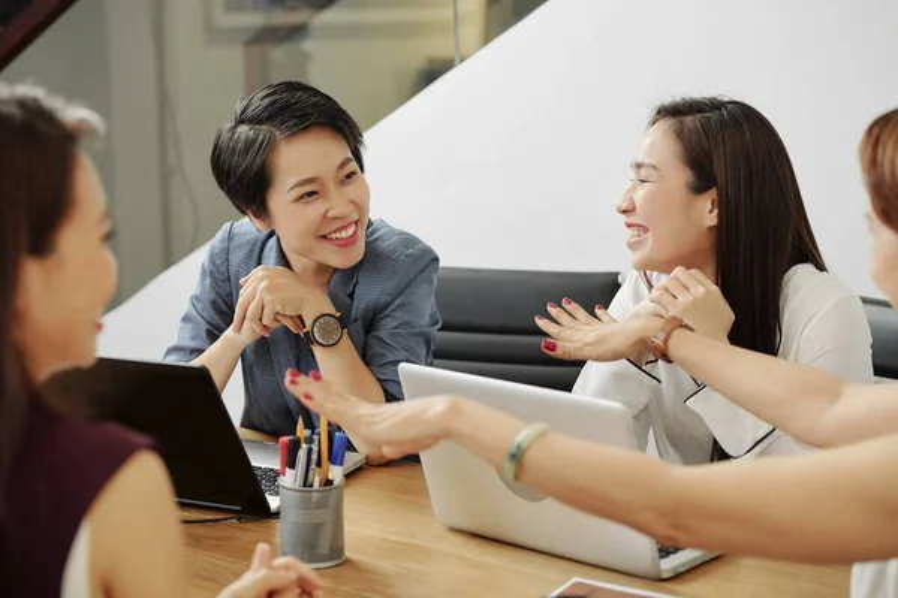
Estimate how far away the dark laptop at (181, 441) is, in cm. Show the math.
Opposite edges: (81, 369), (275, 515)
Physical size across the view ≈ 27.8 cm
Size in pixels = √((275 - 81)² + (515 - 369)²) = 243 px
Focal length ≈ 2040 px
Depth = focal length × physical size / size in pixels = 2040 × 27.8 / 243 = 233.4 cm
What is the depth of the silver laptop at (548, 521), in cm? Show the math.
Opposite edges: (400, 365), (714, 557)
Physical size across the view ≈ 39.7 cm
Size in pixels = √((714 - 400)² + (557 - 365)²) = 368 px
Depth = focal length × physical size / size in pixels = 2040 × 39.7 / 368 = 220.1 cm
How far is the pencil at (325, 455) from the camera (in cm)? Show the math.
Opposite edges: (324, 417), (324, 486)
Physical size across the view ≈ 7.5 cm
Size in pixels = 486 - 417 = 69 px
Depth = focal length × physical size / size in pixels = 2040 × 7.5 / 69 = 221.7 cm
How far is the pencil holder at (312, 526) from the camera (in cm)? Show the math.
Opposite edges: (312, 488), (312, 567)
Physical size across the view ≈ 8.7 cm
Size in pixels = 567 - 488 = 79 px
Depth = focal length × physical size / size in pixels = 2040 × 8.7 / 79 = 224.7 cm
